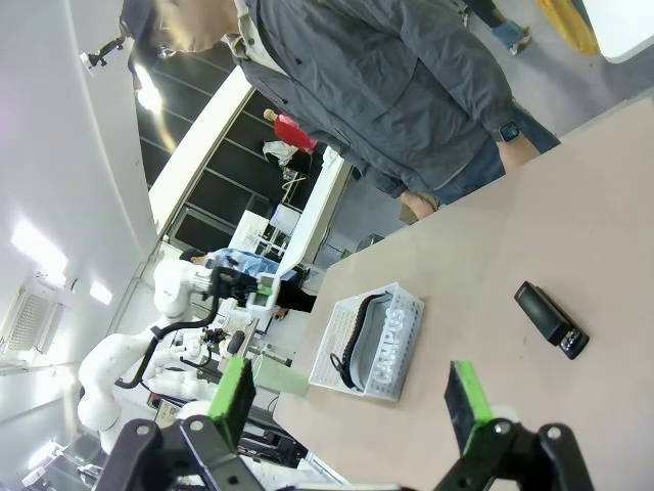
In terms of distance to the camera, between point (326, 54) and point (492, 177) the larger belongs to point (492, 177).
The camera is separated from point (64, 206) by 275.6cm.
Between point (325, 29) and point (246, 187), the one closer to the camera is point (325, 29).
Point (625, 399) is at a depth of 25.3cm.
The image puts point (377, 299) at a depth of 73.2cm.
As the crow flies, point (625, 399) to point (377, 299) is 51.5cm.
